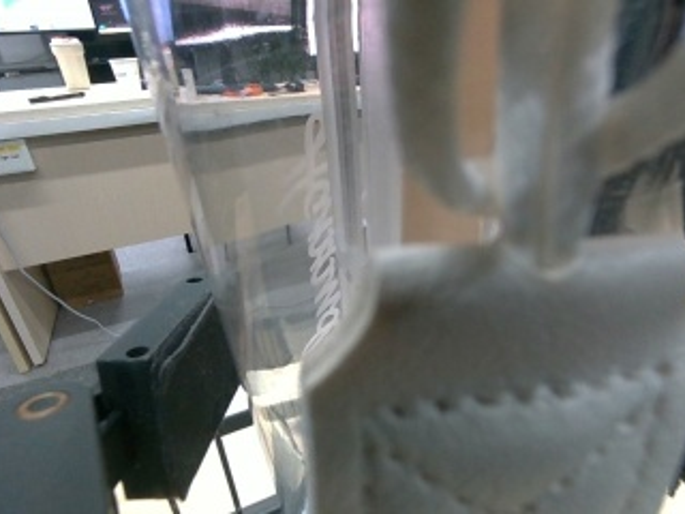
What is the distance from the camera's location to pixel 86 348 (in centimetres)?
154.8

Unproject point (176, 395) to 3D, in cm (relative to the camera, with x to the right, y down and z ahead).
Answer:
(-2.5, 2.1, 7.2)

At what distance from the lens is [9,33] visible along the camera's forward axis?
10.115 ft

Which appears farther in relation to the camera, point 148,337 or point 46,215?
point 46,215

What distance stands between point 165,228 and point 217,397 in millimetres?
1452

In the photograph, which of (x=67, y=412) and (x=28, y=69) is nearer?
(x=67, y=412)

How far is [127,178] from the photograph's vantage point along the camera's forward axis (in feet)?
4.409

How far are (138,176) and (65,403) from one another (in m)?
1.414

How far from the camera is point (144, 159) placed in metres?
1.335

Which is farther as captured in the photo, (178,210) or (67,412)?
(178,210)

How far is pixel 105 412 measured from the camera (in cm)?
6.9

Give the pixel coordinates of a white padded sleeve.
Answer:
[506,375]

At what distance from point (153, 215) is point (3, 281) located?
429 mm

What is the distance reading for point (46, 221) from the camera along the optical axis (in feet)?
4.367

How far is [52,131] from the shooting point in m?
1.225

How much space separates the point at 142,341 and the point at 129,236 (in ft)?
4.853

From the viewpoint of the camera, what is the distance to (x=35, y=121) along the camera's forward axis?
3.950ft

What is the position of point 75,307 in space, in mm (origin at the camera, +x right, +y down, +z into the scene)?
(-955, 181, 1741)
